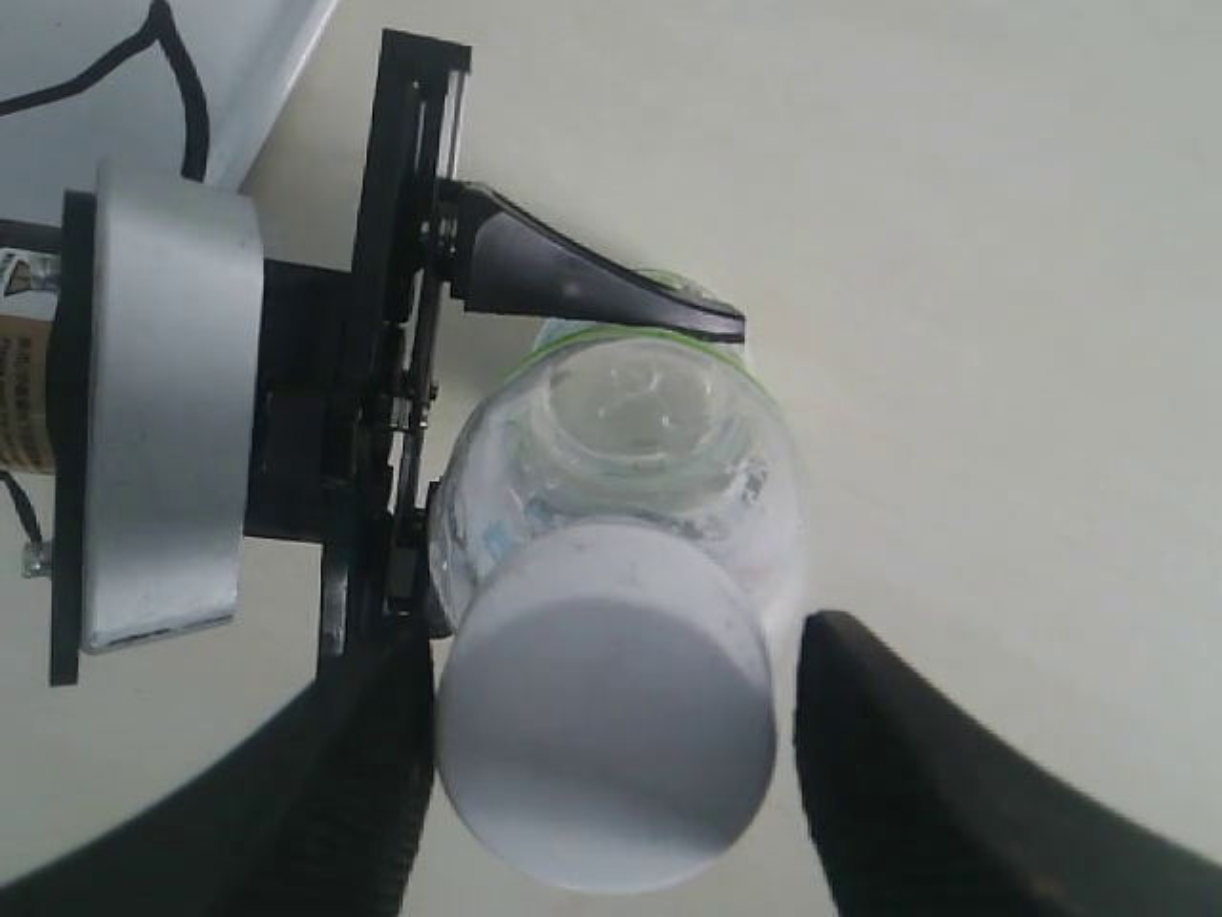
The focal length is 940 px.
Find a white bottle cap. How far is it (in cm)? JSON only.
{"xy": [608, 717], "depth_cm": 10.5}
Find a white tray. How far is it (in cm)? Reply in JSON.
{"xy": [249, 46], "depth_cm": 34.1}
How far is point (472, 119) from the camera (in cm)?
33.9
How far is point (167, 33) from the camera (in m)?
0.344
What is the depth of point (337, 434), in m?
0.196
